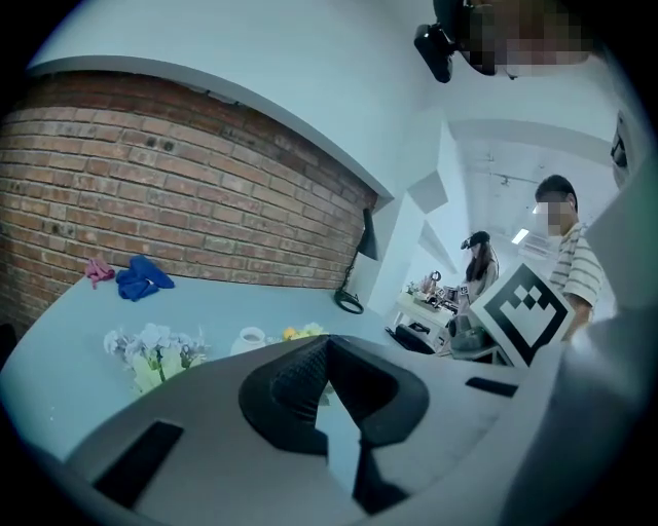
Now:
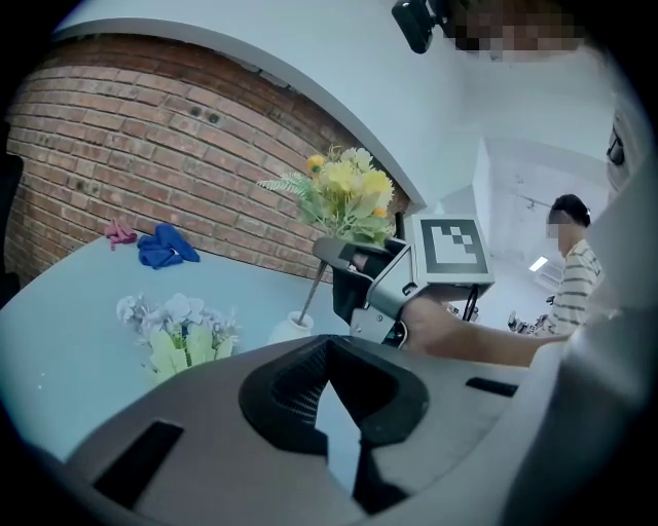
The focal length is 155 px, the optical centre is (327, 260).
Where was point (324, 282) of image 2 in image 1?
[302, 287]
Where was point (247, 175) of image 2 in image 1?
[207, 196]
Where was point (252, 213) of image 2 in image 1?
[218, 232]
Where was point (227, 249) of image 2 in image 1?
[200, 270]
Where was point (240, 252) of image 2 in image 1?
[212, 271]
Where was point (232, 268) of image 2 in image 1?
[206, 289]
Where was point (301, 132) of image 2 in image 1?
[255, 145]
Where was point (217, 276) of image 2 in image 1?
[191, 299]
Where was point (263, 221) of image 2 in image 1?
[230, 238]
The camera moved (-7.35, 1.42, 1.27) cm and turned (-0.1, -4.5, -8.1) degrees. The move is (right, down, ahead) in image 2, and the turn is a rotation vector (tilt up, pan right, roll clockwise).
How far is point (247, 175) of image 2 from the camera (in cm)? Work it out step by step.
Same point in image 1: (207, 196)
Lens distortion: too large to triangulate
Depth ~ 46.0 cm
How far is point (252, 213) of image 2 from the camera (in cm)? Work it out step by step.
Same point in image 1: (218, 232)
Lens distortion: too large to triangulate
Depth ~ 51.7 cm
